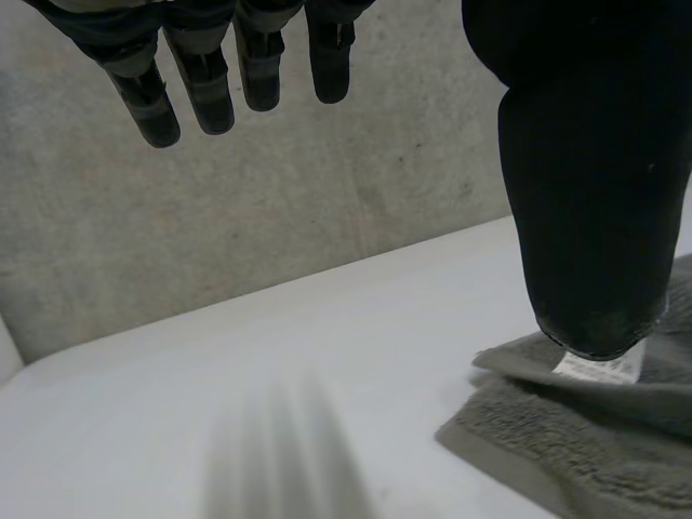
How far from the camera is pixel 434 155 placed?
0.750 metres

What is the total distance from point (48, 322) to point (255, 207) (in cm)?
36.5

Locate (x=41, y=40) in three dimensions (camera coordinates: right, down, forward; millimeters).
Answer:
(-420, -307, 580)

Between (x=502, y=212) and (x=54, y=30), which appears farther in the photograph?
(x=502, y=212)

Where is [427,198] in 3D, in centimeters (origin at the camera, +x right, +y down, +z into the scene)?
(14.5, -11.6, 76.3)

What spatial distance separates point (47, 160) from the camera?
1.995 feet

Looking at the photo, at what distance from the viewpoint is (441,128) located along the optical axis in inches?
29.27

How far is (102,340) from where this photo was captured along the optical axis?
65.9 cm

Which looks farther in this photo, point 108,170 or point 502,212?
point 502,212

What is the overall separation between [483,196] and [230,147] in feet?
1.501

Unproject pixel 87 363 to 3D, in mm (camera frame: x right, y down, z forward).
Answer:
(-347, 135, 562)

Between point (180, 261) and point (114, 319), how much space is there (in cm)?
13.9

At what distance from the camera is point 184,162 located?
65.4 cm

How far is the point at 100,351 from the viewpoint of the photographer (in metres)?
0.604

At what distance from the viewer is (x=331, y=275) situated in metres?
0.707

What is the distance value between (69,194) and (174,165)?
0.155m

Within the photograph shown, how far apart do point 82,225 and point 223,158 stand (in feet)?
0.765

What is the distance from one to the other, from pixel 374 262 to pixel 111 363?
1.352 ft

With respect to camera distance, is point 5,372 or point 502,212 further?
point 502,212

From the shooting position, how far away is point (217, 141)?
660 millimetres

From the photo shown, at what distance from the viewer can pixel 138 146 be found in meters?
0.634
